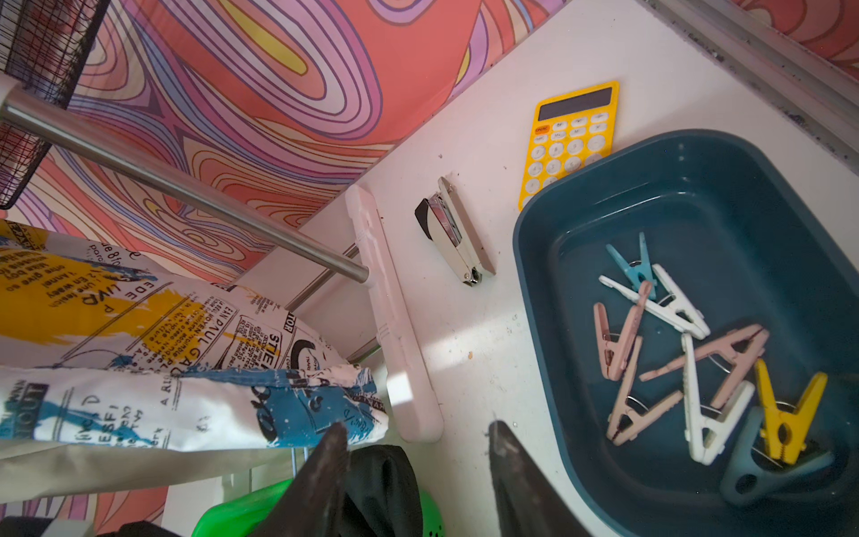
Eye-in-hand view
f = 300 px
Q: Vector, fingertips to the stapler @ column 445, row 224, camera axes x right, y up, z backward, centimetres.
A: [4.0, 10.4, -30.0]
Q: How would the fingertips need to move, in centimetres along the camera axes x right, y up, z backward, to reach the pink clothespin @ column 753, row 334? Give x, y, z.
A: [23.1, 0.8, -11.0]
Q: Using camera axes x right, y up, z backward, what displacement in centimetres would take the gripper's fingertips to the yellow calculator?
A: [18.0, 20.9, -24.4]
